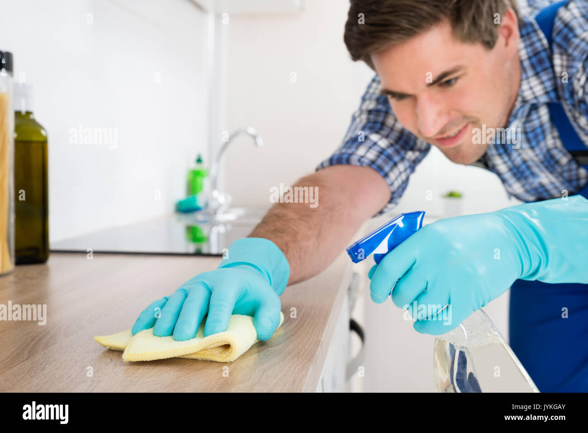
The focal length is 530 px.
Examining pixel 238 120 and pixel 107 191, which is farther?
pixel 238 120

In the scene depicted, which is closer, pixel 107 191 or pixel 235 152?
pixel 107 191

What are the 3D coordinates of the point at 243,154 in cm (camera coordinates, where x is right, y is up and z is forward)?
(-22, 27, 229)

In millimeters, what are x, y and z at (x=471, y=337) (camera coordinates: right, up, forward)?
(233, -158, 692)

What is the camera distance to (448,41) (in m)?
1.06

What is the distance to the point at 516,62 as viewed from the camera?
1183mm

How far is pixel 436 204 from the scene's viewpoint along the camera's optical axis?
2299mm

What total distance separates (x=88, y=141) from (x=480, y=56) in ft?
3.26

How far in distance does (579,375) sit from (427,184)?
127cm

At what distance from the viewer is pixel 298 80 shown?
7.31 feet

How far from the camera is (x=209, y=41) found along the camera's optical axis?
7.57ft

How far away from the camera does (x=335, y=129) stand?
7.29ft

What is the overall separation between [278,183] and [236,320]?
1.69 meters

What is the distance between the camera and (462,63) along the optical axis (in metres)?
1.08

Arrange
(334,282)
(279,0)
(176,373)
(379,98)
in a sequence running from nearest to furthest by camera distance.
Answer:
(176,373) < (334,282) < (379,98) < (279,0)

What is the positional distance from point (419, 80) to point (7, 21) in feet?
2.74

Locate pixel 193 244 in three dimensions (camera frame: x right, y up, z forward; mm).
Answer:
(-248, -68, 1311)

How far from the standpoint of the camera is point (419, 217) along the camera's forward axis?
630 mm

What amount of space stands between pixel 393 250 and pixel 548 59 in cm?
71

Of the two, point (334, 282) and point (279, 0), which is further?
point (279, 0)

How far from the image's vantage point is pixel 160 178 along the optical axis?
188 centimetres

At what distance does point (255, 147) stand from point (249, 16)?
56 cm

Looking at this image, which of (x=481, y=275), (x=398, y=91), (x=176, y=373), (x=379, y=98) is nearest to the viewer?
(x=176, y=373)
